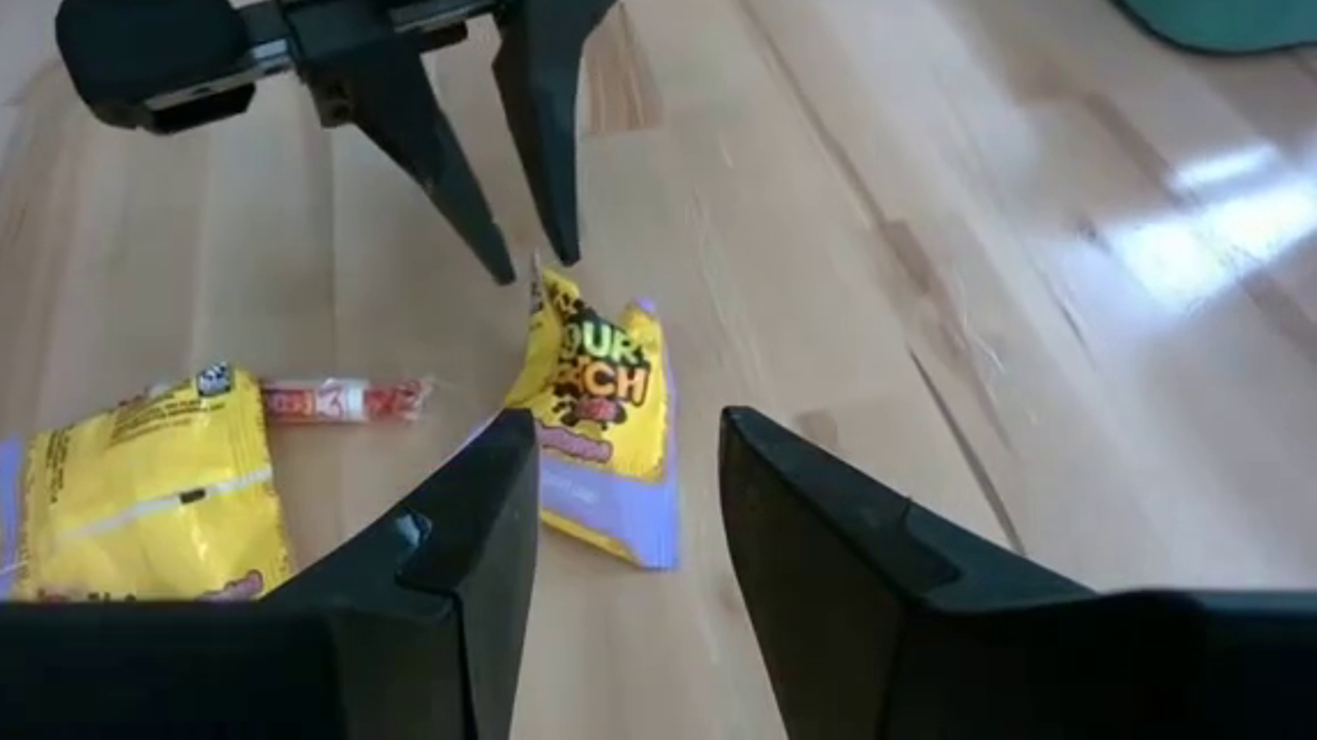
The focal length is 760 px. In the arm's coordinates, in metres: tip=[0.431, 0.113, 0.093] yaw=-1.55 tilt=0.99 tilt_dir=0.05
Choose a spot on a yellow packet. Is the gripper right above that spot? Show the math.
Yellow packet: at (134, 494)
Going straight down, the gripper lands at: (636, 627)
Gap right in the image ≈ -0.125 m
Gap up in the image ≈ 0.028 m
Image right, in the arm's axes = (cos(yaw), sin(yaw)) = (cos(-1.55), sin(-1.55)) = (0.021, -1.000)
Image up, in the arm's axes = (-sin(yaw), cos(yaw)) = (1.000, 0.021)
Move = gap right × image right + gap up × image up = -0.125 × (0.021, -1.000) + 0.028 × (1.000, 0.021) = (0.025, 0.126) m
Goal = tip + move = (0.431, 0.113) + (0.025, 0.126) = (0.456, 0.239) m
Distance to move = √(0.025² + 0.126²) = 0.128 m
Lined up (within 0.02 m)? 0.128 ≥ 0.02, so no
